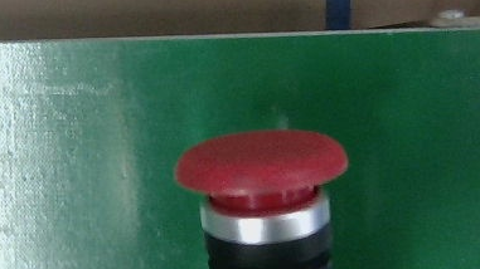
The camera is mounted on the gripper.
Please tell me how long the glossy red mushroom-capped button is. In inches, please.
1.6
